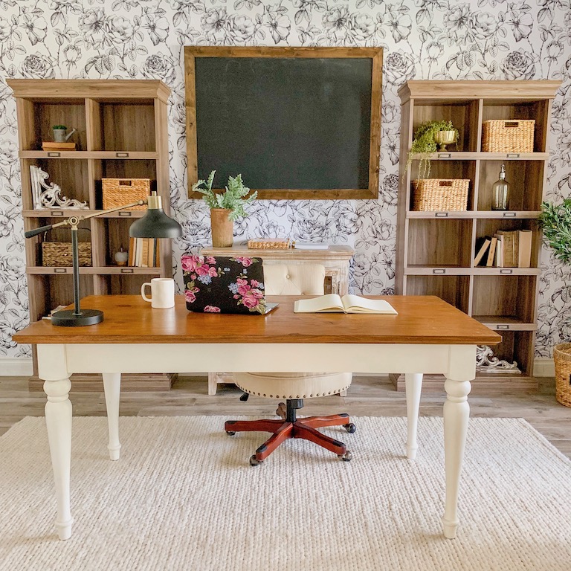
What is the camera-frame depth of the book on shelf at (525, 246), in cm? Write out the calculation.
Edges: (525, 229), (524, 268)
Real span across the view ≈ 25.3 cm
Span in the image = √((525 - 524)² + (268 - 229)²) = 39 px
Focal length ≈ 550 px
Distance from the camera = focal length · real span / span in the image = 550 · 25.3 / 39 = 356.8 cm
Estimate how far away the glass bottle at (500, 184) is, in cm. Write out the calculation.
Edges: (502, 164), (500, 210)
Real span across the view ≈ 30.9 cm
Span in the image = √((502 - 500)² + (210 - 164)²) = 46 px
Distance from the camera = focal length · real span / span in the image = 550 · 30.9 / 46 = 369.5 cm
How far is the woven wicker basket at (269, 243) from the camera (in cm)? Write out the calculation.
Edges: (246, 244), (291, 244)
Real span across the view ≈ 28.5 cm
Span in the image = 291 - 246 = 45 px
Distance from the camera = focal length · real span / span in the image = 550 · 28.5 / 45 = 348.3 cm
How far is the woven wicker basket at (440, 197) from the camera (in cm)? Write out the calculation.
Edges: (411, 195), (468, 195)
Real span across the view ≈ 36.4 cm
Span in the image = 468 - 411 = 57 px
Distance from the camera = focal length · real span / span in the image = 550 · 36.4 / 57 = 351.2 cm
